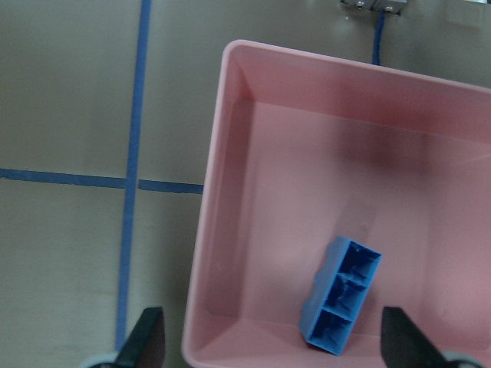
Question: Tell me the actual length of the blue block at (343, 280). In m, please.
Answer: 0.095 m

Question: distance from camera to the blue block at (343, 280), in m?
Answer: 0.318 m

